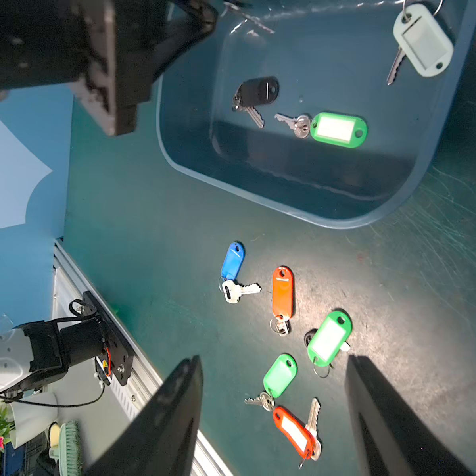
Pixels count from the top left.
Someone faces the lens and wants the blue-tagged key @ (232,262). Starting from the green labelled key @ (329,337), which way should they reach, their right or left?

right

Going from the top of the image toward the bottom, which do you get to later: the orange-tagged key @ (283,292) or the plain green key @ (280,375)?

the plain green key

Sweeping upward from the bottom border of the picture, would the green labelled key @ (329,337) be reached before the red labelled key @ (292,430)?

no

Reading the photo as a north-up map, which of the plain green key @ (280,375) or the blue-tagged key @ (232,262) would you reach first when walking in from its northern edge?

the blue-tagged key

